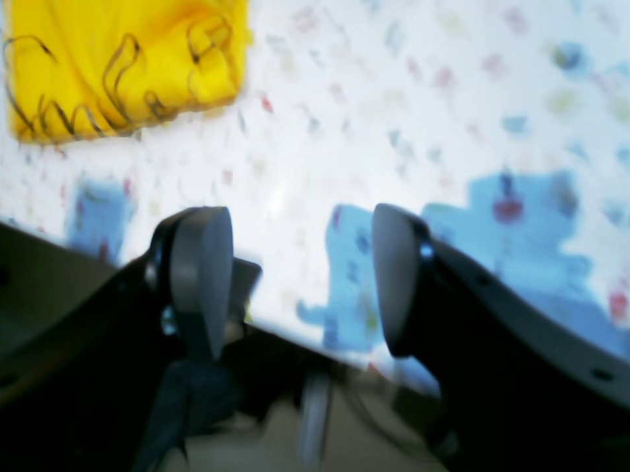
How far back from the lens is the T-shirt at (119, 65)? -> About 23.2 centimeters
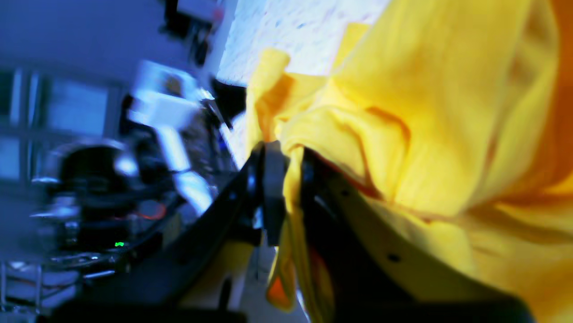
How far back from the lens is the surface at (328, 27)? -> About 30.0 centimeters
